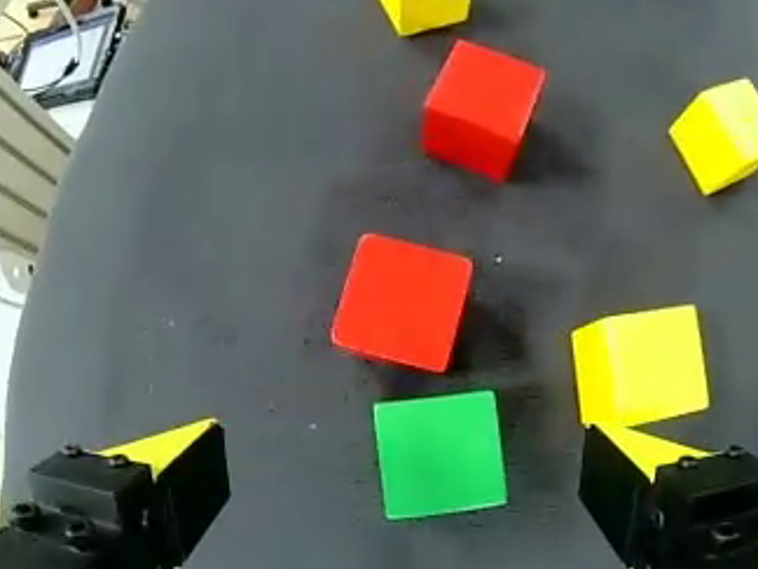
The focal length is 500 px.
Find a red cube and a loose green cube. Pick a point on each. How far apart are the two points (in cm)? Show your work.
Red cube: pixel (403, 303), depth ≈ 12.1 cm
Loose green cube: pixel (440, 455), depth ≈ 11.1 cm
Difference in the image plane ≈ 3.7 cm
Depth difference = 12.1 − 11.1 = 1.0 cm
Total distance = √(difference in the image plane² + depth difference²) = √(3.7² + 1.0²) = 3.8 cm
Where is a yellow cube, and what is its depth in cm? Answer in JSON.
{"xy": [639, 364], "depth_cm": 11.8}
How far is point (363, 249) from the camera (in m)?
0.12
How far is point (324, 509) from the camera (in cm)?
13.4
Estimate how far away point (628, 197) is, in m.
0.16
